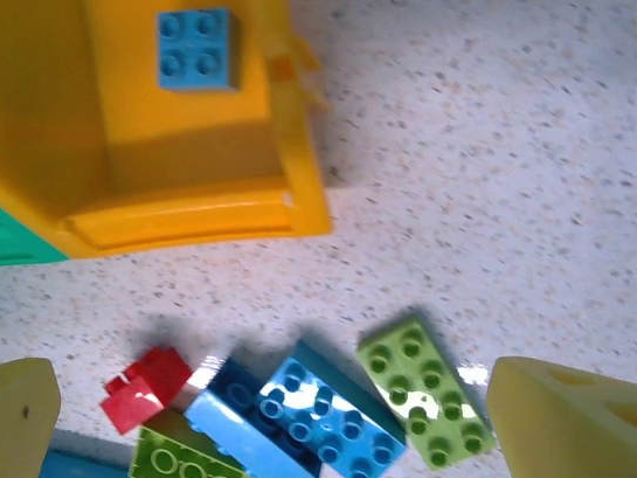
Q1. please estimate depth for the lime two-by-four brick @ column 421, row 387
Reply in plain English.
A1. Along the camera's viewing axis, the lime two-by-four brick @ column 421, row 387 is 0.198 m out.

Q2. Determine the vertical component, in the gripper camera image, of the blue two-by-four brick @ column 327, row 422's offset from the gripper's pointing line. Reply in plain English.
A2. Seen from the wrist camera, the blue two-by-four brick @ column 327, row 422 sits off the gripper axis vertically, at 0.102 m down.

Q3. Relative to the TCP, is the blue two-by-four brick @ column 327, row 422 off to the right?
A3. Yes.

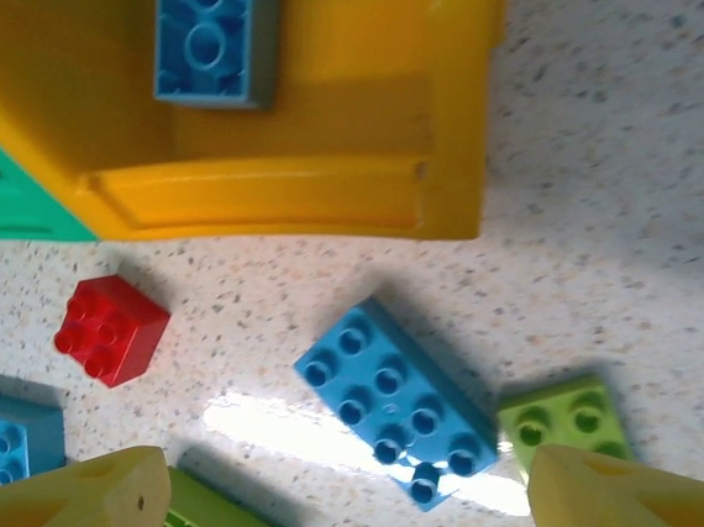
Q4. please estimate depth for the loose blue lego @ column 395, row 399
Reply in plain English.
A4. Along the camera's viewing axis, the loose blue lego @ column 395, row 399 is 0.151 m out.

Q5. Relative to the TCP, is the loose blue lego @ column 395, row 399 off to the right?
A5. Yes.

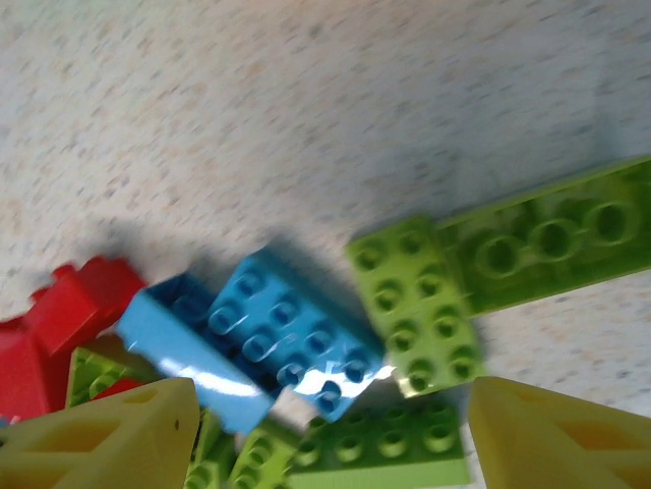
Q6. please estimate depth for the blue lego @ column 286, row 341
Reply in plain English.
A6. Along the camera's viewing axis, the blue lego @ column 286, row 341 is 0.146 m out.

Q7. Relative to the TCP, is the blue lego @ column 286, row 341 off to the right?
A7. No.

